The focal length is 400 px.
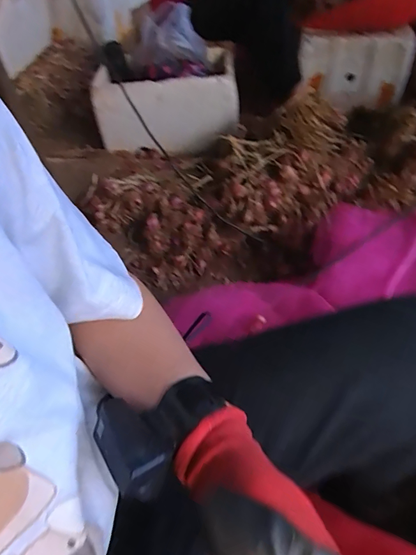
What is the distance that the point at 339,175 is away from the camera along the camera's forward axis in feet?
3.357

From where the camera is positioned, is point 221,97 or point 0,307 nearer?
point 0,307

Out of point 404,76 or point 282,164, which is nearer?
point 282,164

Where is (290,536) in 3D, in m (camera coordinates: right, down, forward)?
(0.043, 0.135, 0.207)

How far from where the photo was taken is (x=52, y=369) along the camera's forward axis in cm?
25.5

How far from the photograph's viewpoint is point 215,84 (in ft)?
4.309

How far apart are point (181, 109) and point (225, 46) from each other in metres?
0.343

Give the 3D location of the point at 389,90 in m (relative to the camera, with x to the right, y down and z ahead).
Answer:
(0.691, -0.710, 1.511)

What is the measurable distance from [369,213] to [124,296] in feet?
2.470

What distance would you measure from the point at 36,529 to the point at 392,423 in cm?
30.1

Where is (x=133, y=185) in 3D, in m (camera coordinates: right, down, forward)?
(-0.209, -0.259, 1.116)

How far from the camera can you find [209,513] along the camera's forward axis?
0.818 feet

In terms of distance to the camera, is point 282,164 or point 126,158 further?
point 126,158

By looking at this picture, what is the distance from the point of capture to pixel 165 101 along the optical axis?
1381 mm

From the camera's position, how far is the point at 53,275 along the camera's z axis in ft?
0.915

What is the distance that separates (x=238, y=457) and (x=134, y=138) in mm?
1349

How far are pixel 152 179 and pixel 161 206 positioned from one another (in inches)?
5.26

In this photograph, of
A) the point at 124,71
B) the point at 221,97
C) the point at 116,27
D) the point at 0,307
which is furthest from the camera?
the point at 116,27

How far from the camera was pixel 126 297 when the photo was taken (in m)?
0.318

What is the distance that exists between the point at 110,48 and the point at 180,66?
0.283 metres

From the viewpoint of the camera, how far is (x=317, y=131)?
1.066 m

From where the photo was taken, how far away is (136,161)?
1453 millimetres

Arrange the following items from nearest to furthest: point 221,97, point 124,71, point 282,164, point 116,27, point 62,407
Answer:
point 62,407, point 282,164, point 221,97, point 124,71, point 116,27
